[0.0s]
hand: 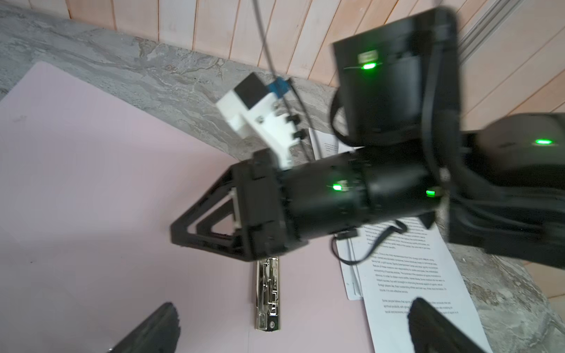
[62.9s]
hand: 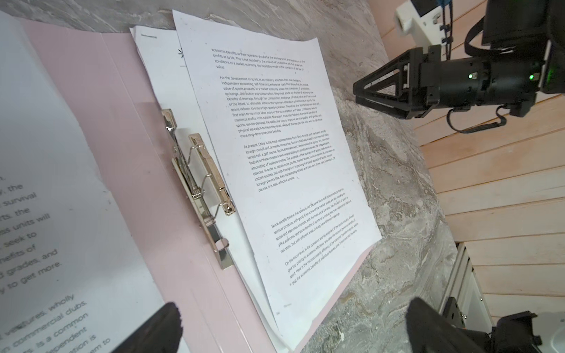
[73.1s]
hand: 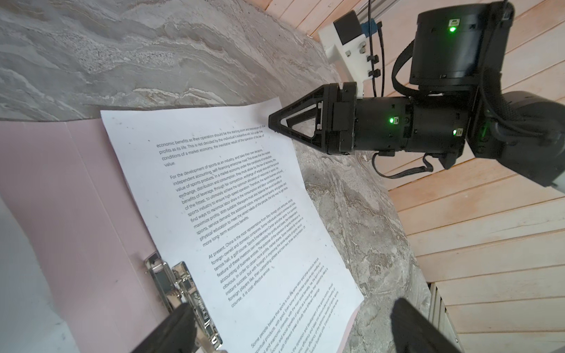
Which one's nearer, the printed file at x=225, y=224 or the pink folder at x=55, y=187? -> the pink folder
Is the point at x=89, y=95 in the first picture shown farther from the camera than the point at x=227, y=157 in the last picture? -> yes
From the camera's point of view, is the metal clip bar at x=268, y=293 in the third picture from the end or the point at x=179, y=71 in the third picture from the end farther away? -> the point at x=179, y=71 in the third picture from the end
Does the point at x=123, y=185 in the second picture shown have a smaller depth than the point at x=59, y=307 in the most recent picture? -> no
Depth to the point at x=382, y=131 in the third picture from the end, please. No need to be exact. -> 14 cm
